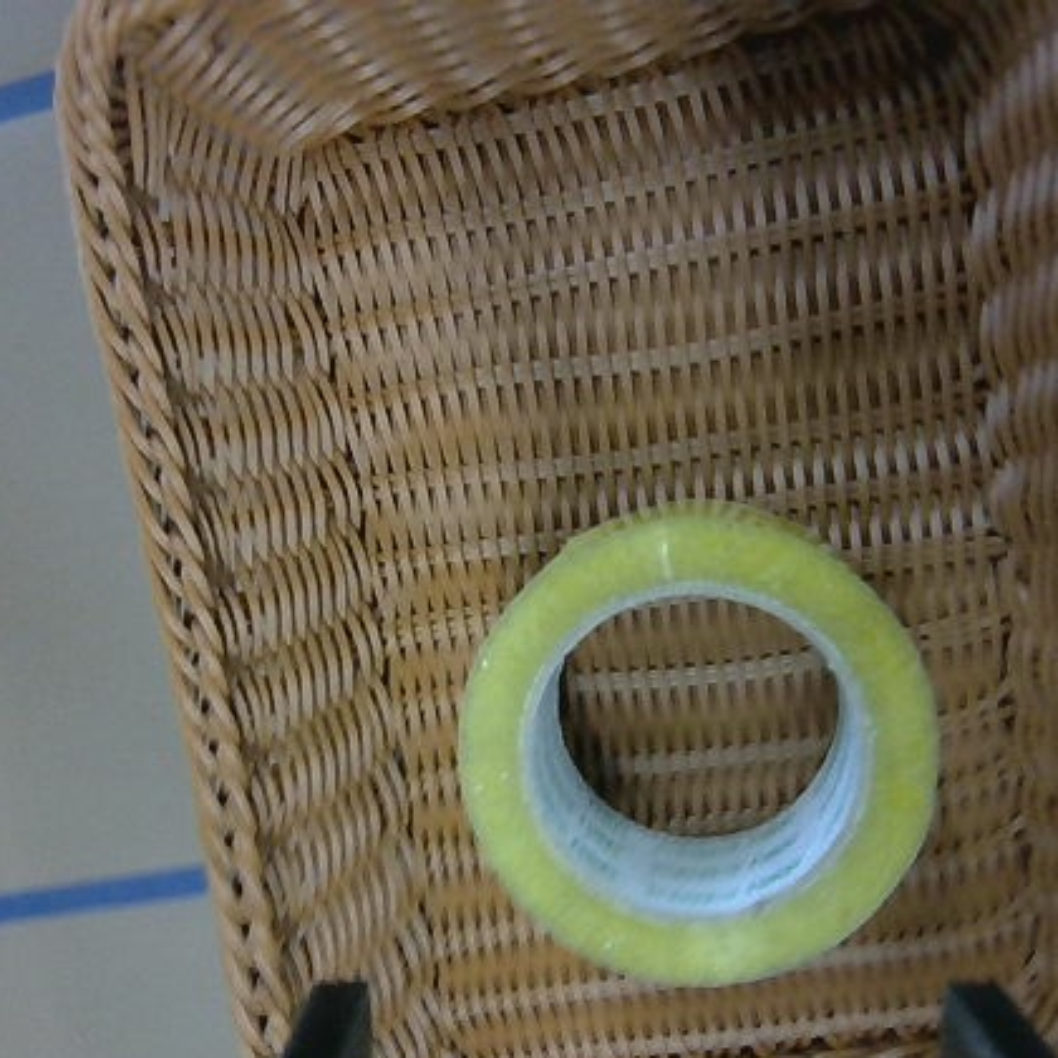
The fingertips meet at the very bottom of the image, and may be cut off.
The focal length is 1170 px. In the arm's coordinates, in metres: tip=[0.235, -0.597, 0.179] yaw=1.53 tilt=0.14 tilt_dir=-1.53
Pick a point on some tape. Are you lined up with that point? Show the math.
Tape: at (746, 905)
Where the gripper would land: (696, 737)
Gap right in the picture ~ 0.013 m
Gap up in the picture ~ -0.032 m
Picture right, in the arm's axes = (cos(yaw), sin(yaw)) = (cos(1.53), sin(1.53)) = (0.041, 0.999)
Picture up, in the arm's axes = (-sin(yaw), cos(yaw)) = (-0.999, 0.041)
Move = gap right * picture right + gap up * picture up = 0.013 * (0.041, 0.999) + (-0.032) * (-0.999, 0.041) = (0.033, 0.012) m
Goal = tip + move = (0.235, -0.597) + (0.033, 0.012) = (0.268, -0.585) m
Distance to move = sqrt(0.033**2 + 0.012**2) = 0.035 m
Lined up (within 0.02 m)? 0.035 >= 0.02, so no
